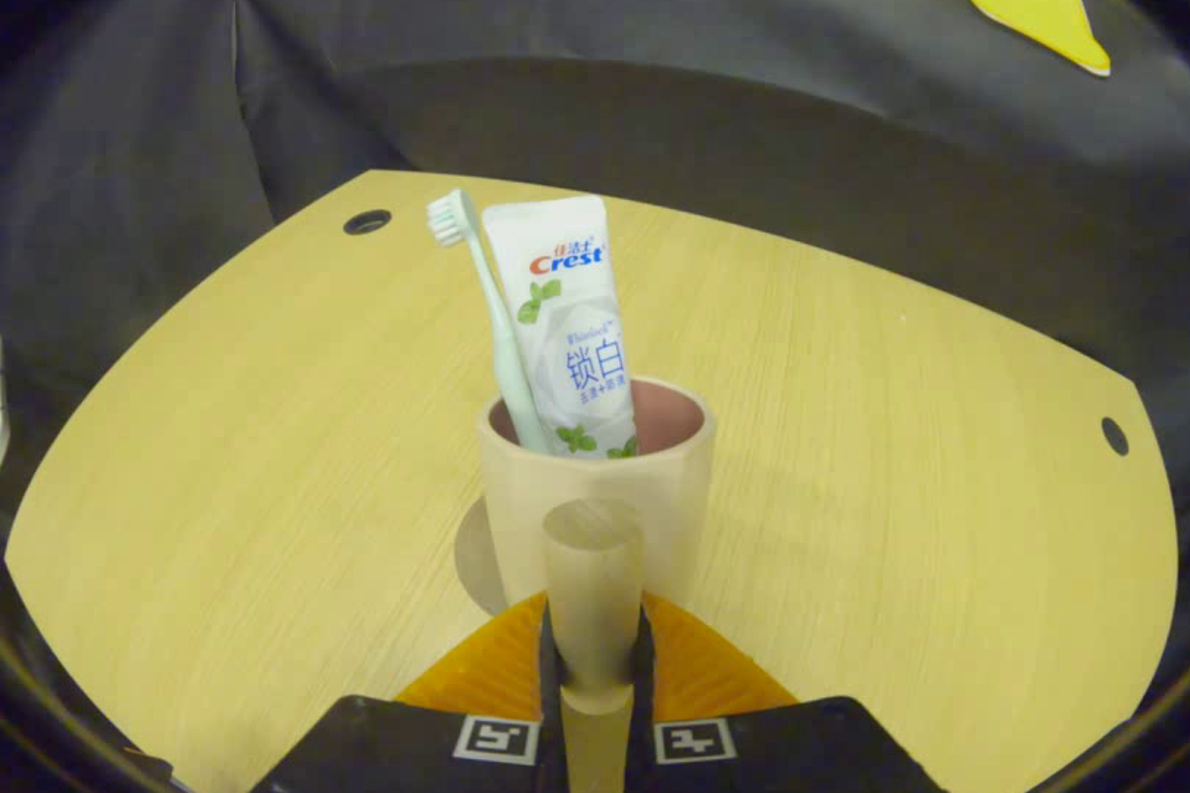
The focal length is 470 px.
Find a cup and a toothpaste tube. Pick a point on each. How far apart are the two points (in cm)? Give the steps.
Cup: at (655, 483), depth ~ 12.3 cm
Toothpaste tube: at (550, 247), depth ~ 12.0 cm
Difference in the image plane ~ 7.6 cm
Depth difference = 12.3 - 12.0 = 0.3 cm
Distance = sqrt(difference in the image plane**2 + depth difference**2) = sqrt(7.6**2 + 0.3**2) = 7.6 cm
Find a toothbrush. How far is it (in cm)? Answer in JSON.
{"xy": [512, 372], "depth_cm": 13.1}
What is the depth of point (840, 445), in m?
0.257
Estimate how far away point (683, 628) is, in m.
0.107
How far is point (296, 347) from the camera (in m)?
0.288
